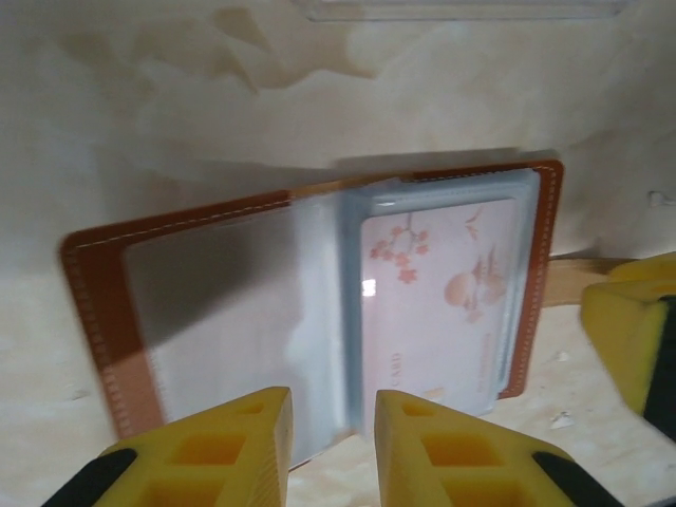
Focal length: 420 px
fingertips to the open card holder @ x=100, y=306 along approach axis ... 3.1 cm
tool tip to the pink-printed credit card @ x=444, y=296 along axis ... 5.1 cm
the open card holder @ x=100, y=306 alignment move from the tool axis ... 6.8 cm left, 0.7 cm up
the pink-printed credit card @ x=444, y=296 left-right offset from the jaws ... 3.7 cm right
